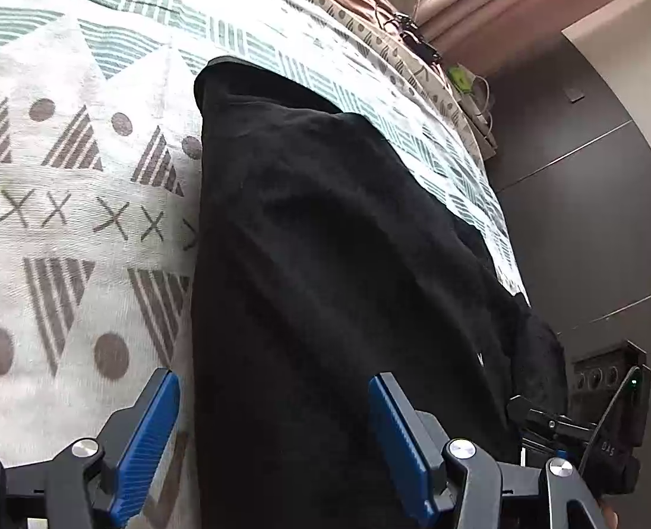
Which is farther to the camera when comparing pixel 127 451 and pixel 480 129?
pixel 480 129

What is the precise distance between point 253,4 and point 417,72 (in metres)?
0.409

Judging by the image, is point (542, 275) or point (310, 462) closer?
point (310, 462)

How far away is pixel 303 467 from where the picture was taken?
4.03 inches

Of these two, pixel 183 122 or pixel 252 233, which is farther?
pixel 183 122

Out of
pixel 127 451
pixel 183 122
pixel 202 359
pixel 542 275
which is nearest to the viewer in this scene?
pixel 127 451

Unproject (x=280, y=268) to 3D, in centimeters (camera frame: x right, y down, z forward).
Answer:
(-1.5, 0.1, 12.1)

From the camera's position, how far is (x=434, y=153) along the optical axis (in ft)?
1.756

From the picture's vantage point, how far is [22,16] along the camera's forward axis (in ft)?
0.426

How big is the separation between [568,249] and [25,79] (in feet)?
5.793

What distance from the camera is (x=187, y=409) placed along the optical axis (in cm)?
12.7

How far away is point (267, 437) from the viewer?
0.341 feet

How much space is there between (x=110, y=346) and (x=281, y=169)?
92mm

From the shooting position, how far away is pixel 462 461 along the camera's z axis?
0.070 meters

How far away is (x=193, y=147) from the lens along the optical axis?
18.8cm

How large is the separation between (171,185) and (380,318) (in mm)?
115

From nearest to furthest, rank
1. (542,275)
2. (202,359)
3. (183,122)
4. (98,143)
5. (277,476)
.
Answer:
(277,476) < (202,359) < (98,143) < (183,122) < (542,275)

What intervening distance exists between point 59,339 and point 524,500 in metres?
0.146

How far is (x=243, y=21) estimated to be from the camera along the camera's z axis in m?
0.305

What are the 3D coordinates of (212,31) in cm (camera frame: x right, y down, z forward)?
(-8.8, -20.3, 25.9)

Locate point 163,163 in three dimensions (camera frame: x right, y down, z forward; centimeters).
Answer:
(-8.0, -5.2, 16.6)

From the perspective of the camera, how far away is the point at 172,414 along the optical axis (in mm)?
98

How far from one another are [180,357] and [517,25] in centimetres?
190.9
